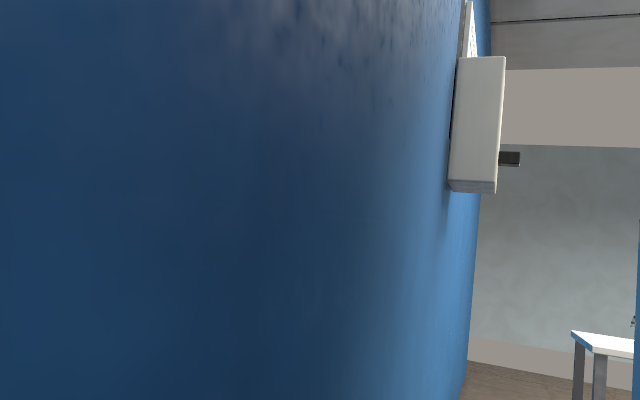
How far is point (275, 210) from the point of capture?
486mm

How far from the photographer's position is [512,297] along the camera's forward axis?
763.0 cm

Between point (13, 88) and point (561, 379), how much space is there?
5.961 metres

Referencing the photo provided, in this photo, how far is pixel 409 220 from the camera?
1.203 m

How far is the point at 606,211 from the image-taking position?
735.1 centimetres

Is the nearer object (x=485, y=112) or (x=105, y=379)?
(x=105, y=379)

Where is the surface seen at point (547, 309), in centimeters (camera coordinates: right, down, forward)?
(360.5, 173.5, 742.8)

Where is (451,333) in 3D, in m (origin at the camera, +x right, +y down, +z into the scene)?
(0.762, 0.773, 2.716)

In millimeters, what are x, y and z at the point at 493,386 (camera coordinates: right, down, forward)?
(1621, 1742, 4379)

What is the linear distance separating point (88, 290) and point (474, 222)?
165.71 inches

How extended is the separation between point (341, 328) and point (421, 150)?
0.704 metres

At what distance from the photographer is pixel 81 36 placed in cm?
25.3

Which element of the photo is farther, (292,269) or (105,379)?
(292,269)

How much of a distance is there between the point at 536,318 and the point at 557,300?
43.1 centimetres

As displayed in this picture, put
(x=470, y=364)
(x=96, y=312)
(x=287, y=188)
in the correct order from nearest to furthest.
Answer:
1. (x=96, y=312)
2. (x=287, y=188)
3. (x=470, y=364)

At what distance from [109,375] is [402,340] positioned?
104.2cm

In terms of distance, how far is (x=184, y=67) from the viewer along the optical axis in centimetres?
33.5

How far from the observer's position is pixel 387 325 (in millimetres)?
1046

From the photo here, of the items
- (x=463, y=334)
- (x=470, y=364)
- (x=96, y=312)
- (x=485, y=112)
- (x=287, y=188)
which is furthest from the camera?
(x=470, y=364)

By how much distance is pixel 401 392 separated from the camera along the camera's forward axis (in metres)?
1.281

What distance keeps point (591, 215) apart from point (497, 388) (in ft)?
14.252

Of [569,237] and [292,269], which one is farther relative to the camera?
[569,237]

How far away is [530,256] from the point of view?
7.630 m
